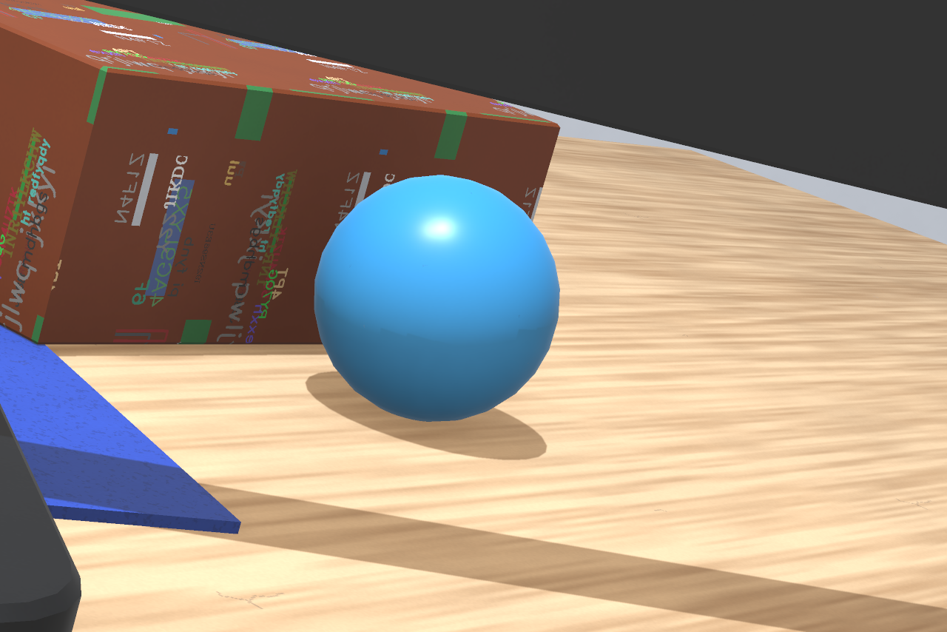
Question: Tell which is farther away: pixel (533,79) or the ball at pixel (436,298). Tell me briefly.
Answer: I'd go with the ball at pixel (436,298).

Question: Answer this for the image: pixel (353,163) closer to the camera than pixel (682,592)?
Answer: no

Question: Is pixel (447,97) farther from the camera than pixel (433,394)?
Answer: yes

Question: Report the depth value at pixel (358,108). Tell me briefly.
Answer: The camera is 58.4 cm from pixel (358,108).

